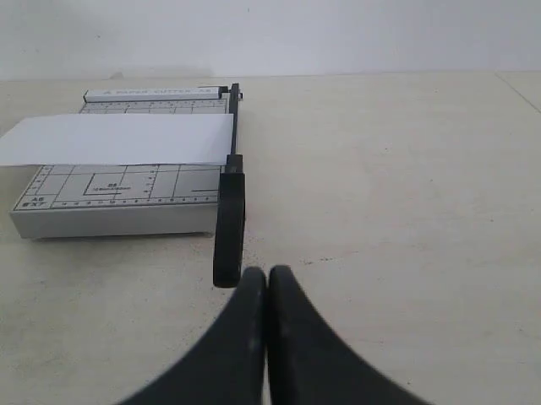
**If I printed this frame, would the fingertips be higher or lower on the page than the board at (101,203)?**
lower

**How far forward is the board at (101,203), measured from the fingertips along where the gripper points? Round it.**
23 cm

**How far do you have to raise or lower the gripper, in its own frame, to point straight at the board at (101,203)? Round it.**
7 cm down

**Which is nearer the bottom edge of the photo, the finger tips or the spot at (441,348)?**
the spot at (441,348)

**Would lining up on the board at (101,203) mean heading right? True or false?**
false

